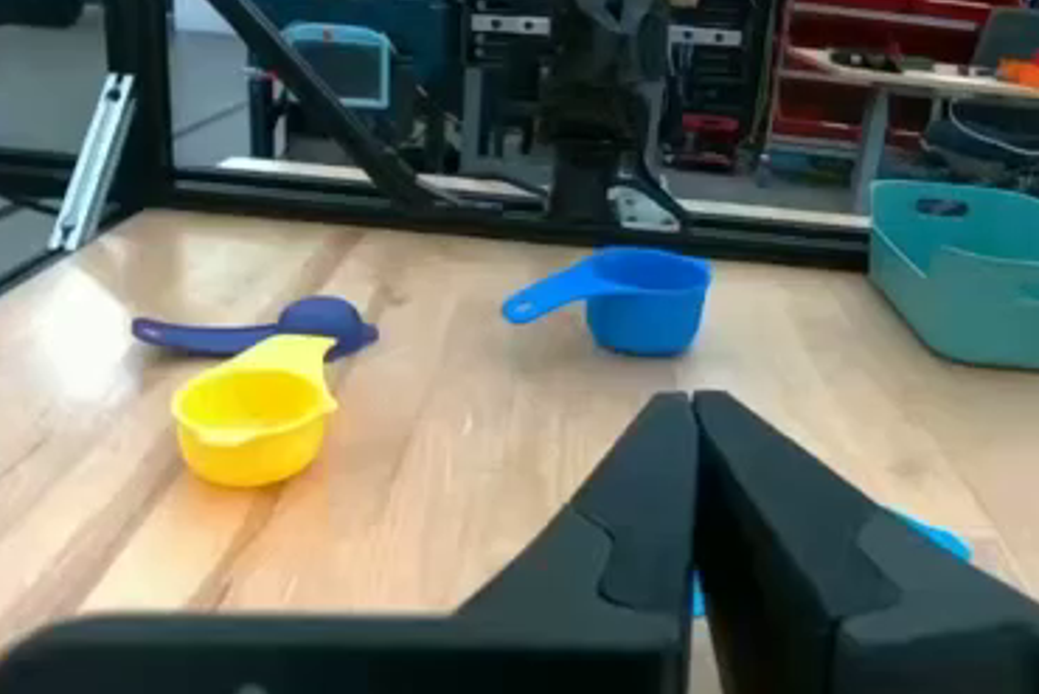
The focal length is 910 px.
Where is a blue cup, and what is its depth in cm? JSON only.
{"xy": [638, 285], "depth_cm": 59.0}
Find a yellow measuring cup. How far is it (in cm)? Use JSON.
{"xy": [251, 408], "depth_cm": 42.6}
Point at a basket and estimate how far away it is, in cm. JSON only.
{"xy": [1001, 276], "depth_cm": 56.3}
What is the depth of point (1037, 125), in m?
3.49
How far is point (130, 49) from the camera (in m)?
0.69
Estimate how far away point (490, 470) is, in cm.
42.7
